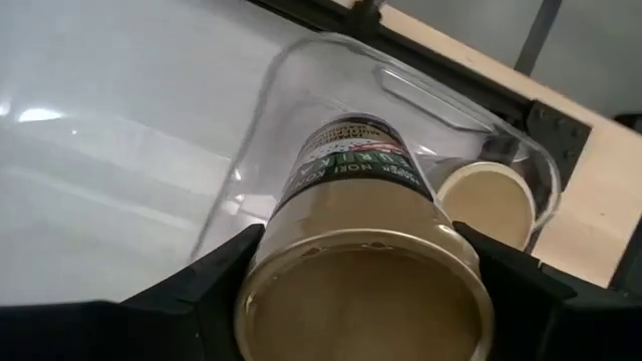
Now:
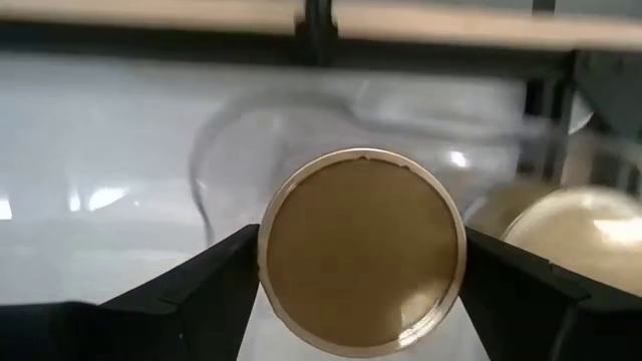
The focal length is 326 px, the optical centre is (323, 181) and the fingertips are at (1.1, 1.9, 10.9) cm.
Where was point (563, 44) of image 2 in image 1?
[528, 94]
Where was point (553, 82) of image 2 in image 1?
[513, 118]
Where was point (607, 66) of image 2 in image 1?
[550, 121]
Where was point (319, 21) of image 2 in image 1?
[371, 6]
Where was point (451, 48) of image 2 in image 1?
[455, 66]
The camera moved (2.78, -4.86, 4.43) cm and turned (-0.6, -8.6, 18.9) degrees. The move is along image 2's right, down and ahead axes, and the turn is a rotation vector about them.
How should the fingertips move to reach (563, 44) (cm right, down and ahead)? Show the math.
Same point in image 1: (528, 94)
Lens distortion: small
With the camera's turn undone = (528, 94) rotated by (0.6, 8.6, -18.9) degrees = (557, 3)
Parallax in y = 3 - 44 = -41 px
Pixels from centre = 3 - 181 = -178 px
Depth = (focal length * move down - pixels from centre * move ahead) / parallax = (326 * (-4.86) - (-178) * 4.43) / (-41) = (-1584.36 - (-788.54)) / (-41) = -795.82 / (-41) = 19.4 cm
Right of the camera ≈ 14.5 cm
Down from the camera ≈ -8.3 cm
From the fingertips = (right, down, depth) - fingertips = (14.5, -8.3, 19.4) - (1.1, 1.9, 10.9) = (13.4, -10.2, 8.5) cm
Between the fingers? no
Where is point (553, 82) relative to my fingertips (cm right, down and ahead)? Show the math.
Same point in image 1: (513, 118)
Lens distortion: small
With the camera's turn undone = (513, 118) rotated by (0.6, 8.6, -18.9) degrees = (549, 35)
Parallax in y = 35 - 82 = -47 px
Pixels from centre = 35 - 181 = -146 px
Depth = (focal length * move down - pixels from centre * move ahead) / parallax = (326 * (-4.86) - (-146) * 4.43) / (-47) = (-1584.36 - (-646.78)) / (-47) = -937.58 / (-47) = 19.9 cm
Right of the camera ≈ 14.2 cm
Down from the camera ≈ -6.1 cm
From the fingertips = (right, down, depth) - fingertips = (14.2, -6.1, 19.9) - (1.1, 1.9, 10.9) = (13.1, -8.0, 9.0) cm
Between the fingers? no
